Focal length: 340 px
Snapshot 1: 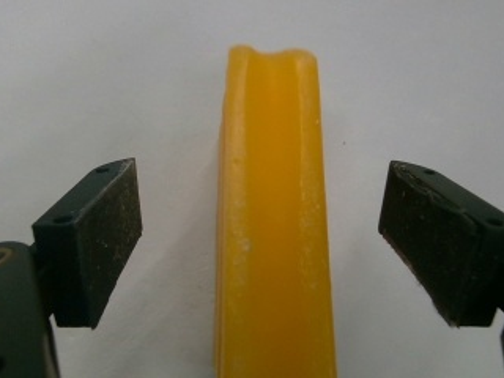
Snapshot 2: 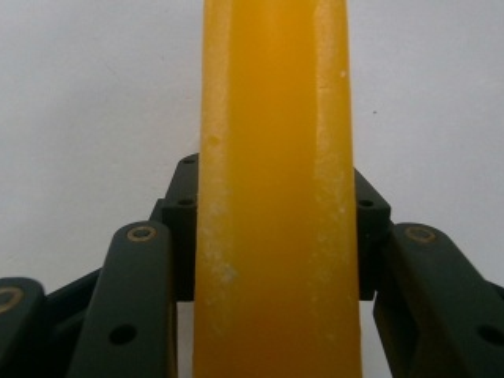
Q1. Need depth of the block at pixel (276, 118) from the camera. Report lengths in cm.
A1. 7.5

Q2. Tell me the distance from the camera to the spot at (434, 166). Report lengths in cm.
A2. 14.0

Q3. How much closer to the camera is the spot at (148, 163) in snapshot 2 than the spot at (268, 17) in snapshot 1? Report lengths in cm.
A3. 6.3

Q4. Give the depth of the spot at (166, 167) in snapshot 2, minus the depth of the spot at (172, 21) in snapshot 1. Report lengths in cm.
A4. -5.4

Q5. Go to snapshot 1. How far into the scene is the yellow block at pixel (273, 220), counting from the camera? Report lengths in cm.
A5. 9.4

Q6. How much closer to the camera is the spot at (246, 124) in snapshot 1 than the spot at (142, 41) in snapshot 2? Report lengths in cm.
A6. 3.4

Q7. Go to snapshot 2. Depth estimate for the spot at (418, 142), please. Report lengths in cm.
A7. 14.1

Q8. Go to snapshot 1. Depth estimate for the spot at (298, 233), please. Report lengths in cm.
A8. 9.4

